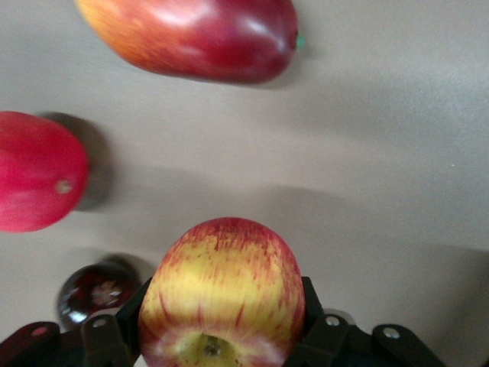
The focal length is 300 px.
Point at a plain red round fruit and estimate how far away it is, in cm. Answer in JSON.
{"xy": [34, 172], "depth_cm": 16.6}
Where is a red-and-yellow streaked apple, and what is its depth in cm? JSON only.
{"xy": [221, 287], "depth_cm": 10.9}
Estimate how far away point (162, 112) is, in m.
0.21
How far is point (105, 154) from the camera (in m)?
0.22
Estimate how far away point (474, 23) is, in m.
0.17
